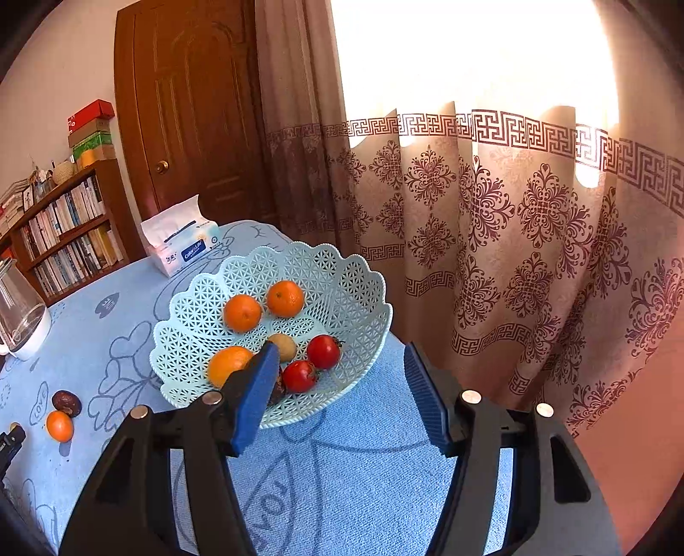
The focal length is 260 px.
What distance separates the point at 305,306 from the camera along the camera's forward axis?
0.29 meters

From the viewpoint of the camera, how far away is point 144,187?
1.05 meters

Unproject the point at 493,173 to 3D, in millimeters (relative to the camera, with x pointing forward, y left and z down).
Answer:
(296, -214, -147)

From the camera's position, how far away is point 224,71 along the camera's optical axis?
3.094 feet

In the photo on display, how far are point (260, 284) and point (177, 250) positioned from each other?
0.687 feet

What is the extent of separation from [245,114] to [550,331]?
149.2cm

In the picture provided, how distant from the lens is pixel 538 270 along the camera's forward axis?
1.266ft

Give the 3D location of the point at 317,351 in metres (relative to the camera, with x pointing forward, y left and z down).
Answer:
(0.209, 0.017, 0.058)

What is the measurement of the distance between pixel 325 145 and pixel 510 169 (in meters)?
0.81

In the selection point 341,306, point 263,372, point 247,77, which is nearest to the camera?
point 263,372

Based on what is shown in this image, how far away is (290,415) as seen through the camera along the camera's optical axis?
15.0 centimetres

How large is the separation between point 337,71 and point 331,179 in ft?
1.49

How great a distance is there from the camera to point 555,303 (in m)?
0.27

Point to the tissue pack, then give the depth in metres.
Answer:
(182, 244), 0.390 metres

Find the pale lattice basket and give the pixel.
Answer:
(342, 274)

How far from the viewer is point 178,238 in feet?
1.29

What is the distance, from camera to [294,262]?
301mm

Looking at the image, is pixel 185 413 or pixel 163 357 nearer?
pixel 185 413

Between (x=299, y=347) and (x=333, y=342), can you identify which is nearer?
(x=333, y=342)
